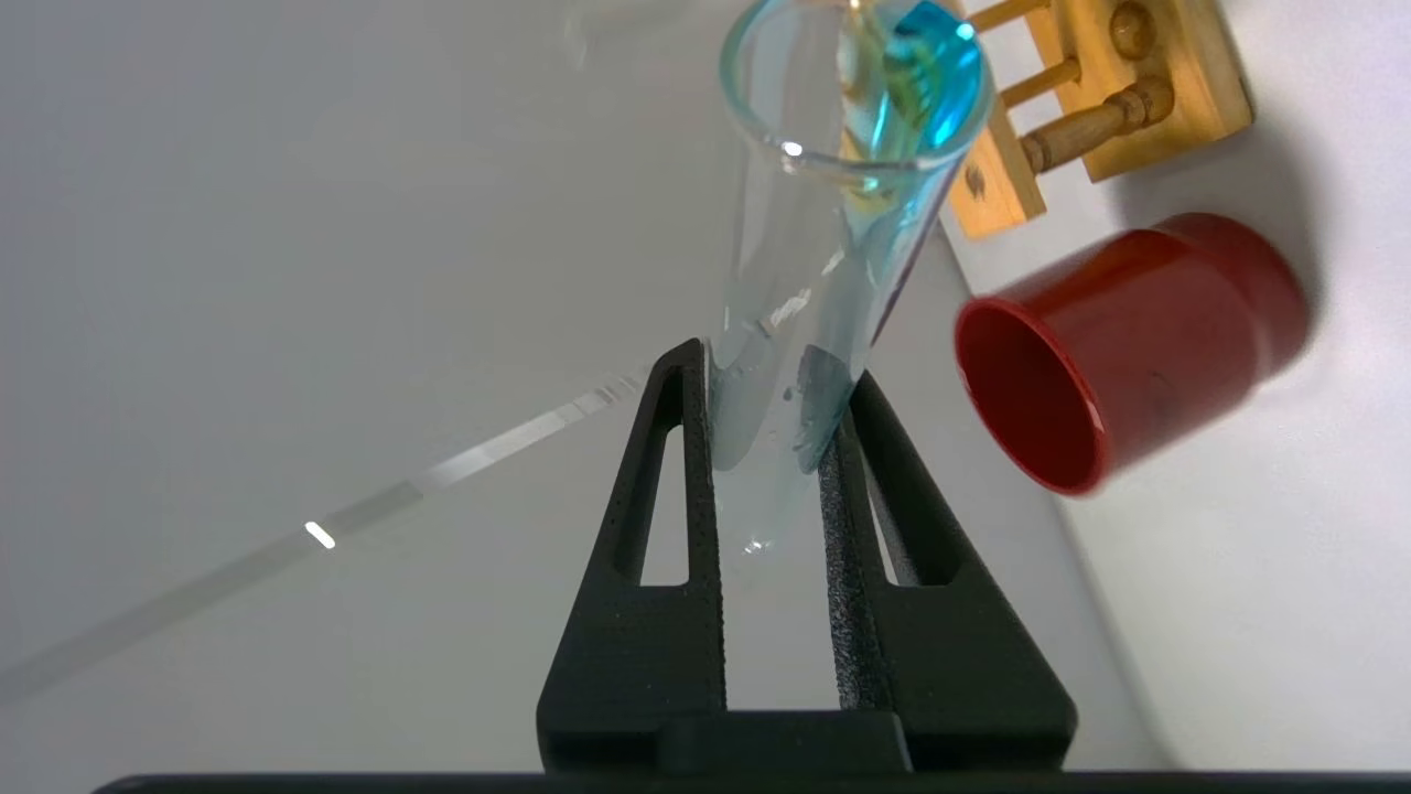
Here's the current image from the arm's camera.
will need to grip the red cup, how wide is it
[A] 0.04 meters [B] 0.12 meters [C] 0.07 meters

C

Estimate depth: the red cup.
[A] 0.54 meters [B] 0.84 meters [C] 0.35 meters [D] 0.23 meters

D

